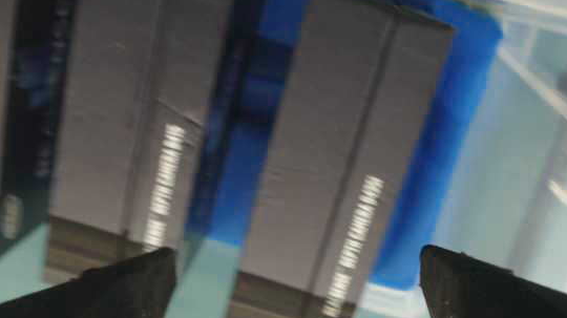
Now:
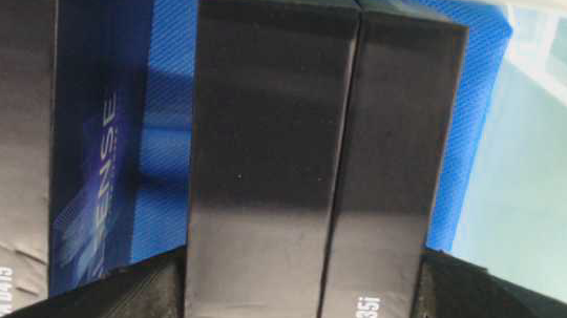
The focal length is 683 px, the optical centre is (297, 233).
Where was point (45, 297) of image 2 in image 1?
[196, 150]
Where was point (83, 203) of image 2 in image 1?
[219, 103]
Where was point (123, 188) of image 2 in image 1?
[231, 112]
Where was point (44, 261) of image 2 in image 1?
[202, 127]
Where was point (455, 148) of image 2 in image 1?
[456, 112]
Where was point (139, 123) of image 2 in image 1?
[244, 72]
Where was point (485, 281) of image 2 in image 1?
on the gripper
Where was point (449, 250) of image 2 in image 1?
[446, 187]
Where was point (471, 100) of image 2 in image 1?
[470, 79]
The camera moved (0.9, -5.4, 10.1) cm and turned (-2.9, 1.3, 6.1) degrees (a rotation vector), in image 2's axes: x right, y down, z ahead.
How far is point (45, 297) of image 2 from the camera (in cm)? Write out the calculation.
Match in image 1: (196, 150)
Lens distortion: small
With the camera's turn undone = (196, 150) rotated by (2.9, -1.3, -6.1) degrees = (169, 127)
Parallax in y = 127 - 297 = -170 px
Pixels from centre = 127 - 233 = -106 px
Depth = (focal length * move down - pixels from centre * move ahead) / parallax = (683 * (-5.4) - (-106) * 10.1) / (-170) = (-3688.2 - (-1070.6)) / (-170) = -2617.6 / (-170) = 15.4 cm
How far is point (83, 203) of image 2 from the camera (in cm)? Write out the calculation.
Match in image 1: (219, 103)
Lens distortion: small
With the camera's turn undone = (219, 103) rotated by (2.9, -1.3, -6.1) degrees = (187, 76)
Parallax in y = 76 - 203 = -127 px
Pixels from centre = 76 - 233 = -157 px
Depth = (focal length * move down - pixels from centre * move ahead) / parallax = (683 * (-5.4) - (-157) * 10.1) / (-127) = (-3688.2 - (-1585.7)) / (-127) = -2102.5 / (-127) = 16.6 cm
